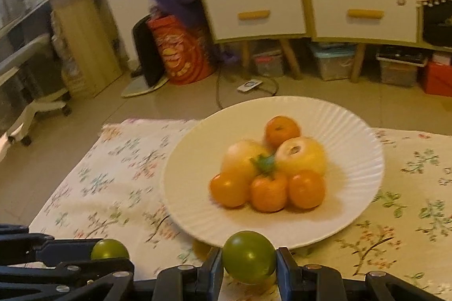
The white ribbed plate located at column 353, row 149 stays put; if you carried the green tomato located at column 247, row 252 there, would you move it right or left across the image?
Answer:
Right
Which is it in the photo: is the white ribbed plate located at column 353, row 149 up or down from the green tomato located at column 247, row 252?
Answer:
Up
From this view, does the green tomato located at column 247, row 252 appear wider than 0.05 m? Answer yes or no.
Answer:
No
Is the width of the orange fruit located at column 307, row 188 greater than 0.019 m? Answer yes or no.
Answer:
Yes
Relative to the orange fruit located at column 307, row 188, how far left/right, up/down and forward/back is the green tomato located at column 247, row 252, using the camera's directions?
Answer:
Left 0.047 m; down 0.029 m; back 0.100 m
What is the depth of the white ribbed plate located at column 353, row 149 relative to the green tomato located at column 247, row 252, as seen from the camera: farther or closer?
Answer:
Farther
